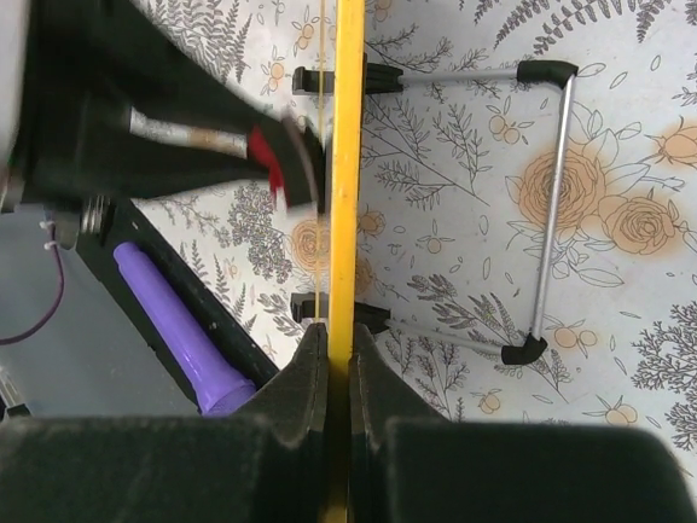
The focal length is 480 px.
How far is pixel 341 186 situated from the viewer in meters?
0.101

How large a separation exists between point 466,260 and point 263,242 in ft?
0.556

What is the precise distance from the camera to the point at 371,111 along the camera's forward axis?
30.2 centimetres

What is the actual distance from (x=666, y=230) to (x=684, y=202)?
1.4 cm

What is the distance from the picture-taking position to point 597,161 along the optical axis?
0.232 m

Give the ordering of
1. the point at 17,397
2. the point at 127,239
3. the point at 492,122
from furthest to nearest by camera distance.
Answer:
the point at 17,397, the point at 127,239, the point at 492,122

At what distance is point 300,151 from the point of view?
0.595 ft

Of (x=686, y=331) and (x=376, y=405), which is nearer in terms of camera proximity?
(x=376, y=405)

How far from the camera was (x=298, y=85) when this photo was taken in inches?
12.52

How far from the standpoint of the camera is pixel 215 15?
0.376 meters

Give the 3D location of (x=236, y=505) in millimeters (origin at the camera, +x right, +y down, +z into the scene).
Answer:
(-8, 17, 32)

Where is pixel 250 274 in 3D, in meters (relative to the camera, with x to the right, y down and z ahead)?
(-0.081, 0.011, 0.393)

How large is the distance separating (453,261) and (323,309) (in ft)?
0.361

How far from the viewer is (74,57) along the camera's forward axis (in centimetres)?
13.0

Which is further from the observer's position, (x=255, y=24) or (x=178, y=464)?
(x=255, y=24)

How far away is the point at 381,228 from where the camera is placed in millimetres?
310

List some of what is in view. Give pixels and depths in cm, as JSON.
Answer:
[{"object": "stand rod", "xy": [551, 209], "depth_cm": 24.7}]

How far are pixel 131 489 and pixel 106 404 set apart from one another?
653 mm
